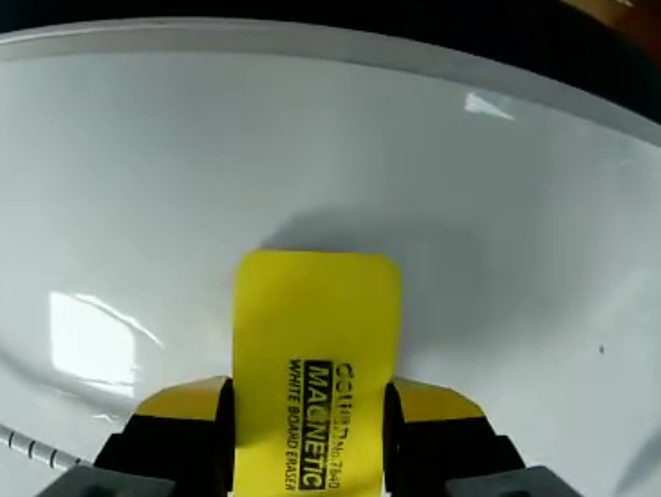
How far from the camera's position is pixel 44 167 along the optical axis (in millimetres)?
122

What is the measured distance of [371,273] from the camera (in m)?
0.10

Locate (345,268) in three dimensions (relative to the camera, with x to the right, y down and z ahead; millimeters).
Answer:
(4, 5, 103)

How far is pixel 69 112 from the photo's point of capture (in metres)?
0.12

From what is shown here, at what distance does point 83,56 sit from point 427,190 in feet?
0.52

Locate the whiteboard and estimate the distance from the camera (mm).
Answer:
[49, 192], 123 mm

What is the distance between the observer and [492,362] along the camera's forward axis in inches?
6.14

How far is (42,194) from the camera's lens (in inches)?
4.84

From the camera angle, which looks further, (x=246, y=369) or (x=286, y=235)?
(x=286, y=235)

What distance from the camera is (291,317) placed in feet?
0.33

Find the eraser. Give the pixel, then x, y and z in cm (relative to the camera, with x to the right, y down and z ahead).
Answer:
[316,375], at (-0.3, 3.4, 10.0)

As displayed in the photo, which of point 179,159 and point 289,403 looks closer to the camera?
point 289,403

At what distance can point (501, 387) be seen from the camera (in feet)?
0.52

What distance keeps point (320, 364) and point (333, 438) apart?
0.075 feet

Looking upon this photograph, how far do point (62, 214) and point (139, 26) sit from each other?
8.6 centimetres

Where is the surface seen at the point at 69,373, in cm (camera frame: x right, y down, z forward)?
(-10.8, 5.5, 12.7)

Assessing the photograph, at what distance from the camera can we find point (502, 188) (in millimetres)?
154

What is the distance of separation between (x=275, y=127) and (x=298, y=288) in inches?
2.67
